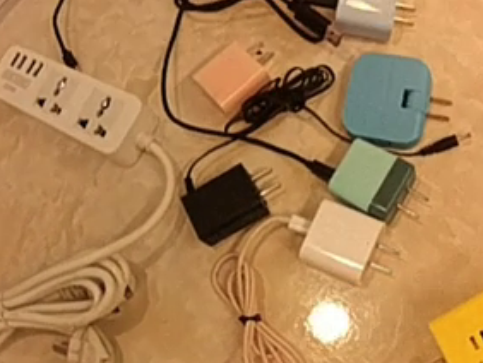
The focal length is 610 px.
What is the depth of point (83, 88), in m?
0.462
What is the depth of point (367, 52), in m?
0.427
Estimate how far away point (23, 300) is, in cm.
41.5
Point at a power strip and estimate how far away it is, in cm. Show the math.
Location: (95, 113)
Edges: (57, 131), (85, 76)
Size in the image = sqrt((85 - 57)^2 + (131 - 76)^2) = 62 px
Real size: about 4.9 cm
Depth = focal length * real size / size in the image = 610 * 4.9 / 62 = 48.2 cm
